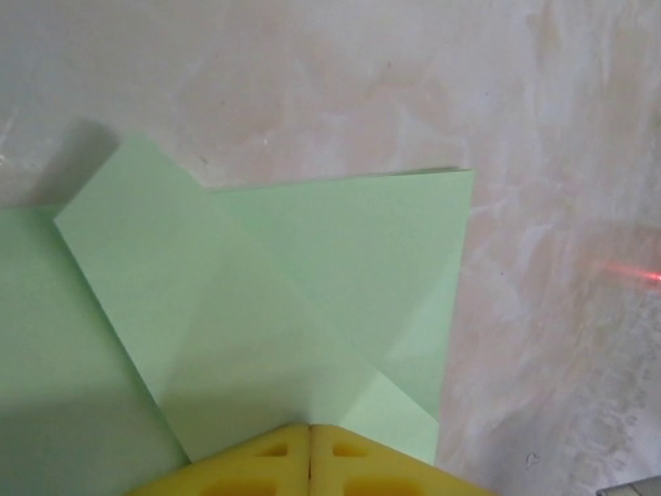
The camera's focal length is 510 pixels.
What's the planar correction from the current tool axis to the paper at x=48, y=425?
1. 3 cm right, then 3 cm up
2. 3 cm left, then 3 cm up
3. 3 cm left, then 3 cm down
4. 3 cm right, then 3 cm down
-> 2.
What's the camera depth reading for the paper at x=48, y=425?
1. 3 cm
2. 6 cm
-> 2.
